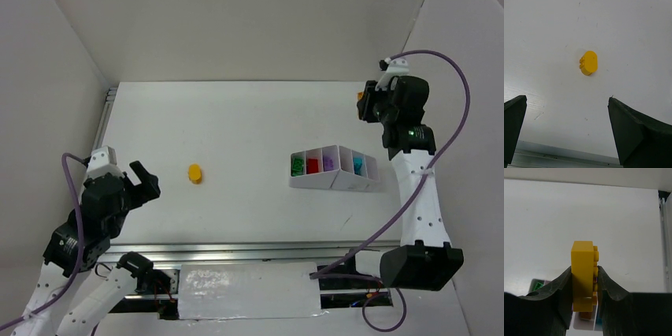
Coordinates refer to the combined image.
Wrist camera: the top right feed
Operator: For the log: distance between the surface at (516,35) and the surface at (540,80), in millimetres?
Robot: It comes to 138 millimetres.
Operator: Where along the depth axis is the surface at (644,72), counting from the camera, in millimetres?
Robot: It's 518 millimetres away.
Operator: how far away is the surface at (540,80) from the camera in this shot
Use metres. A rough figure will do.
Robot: That's 0.38 metres.
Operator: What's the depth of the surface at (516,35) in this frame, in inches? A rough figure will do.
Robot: Estimated at 15 inches.
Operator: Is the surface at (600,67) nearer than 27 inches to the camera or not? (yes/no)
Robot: Yes
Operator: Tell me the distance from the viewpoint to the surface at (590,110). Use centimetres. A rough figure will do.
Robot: Roughly 42 centimetres from the viewpoint.
